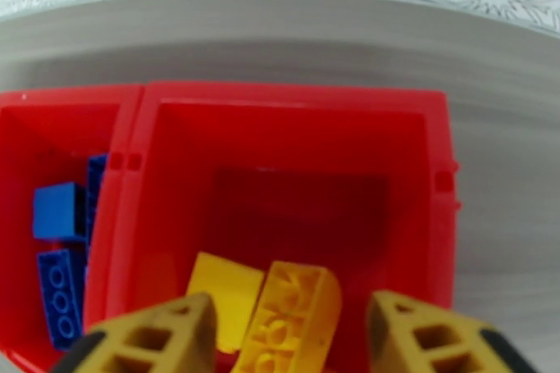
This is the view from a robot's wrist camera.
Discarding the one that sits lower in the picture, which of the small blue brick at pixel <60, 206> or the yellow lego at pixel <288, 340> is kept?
the small blue brick

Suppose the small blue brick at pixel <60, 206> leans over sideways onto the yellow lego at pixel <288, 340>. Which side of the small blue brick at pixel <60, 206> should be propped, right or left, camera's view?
right

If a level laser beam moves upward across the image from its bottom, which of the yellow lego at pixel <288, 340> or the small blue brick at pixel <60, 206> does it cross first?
the yellow lego

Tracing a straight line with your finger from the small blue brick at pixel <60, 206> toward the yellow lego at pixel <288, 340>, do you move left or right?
right

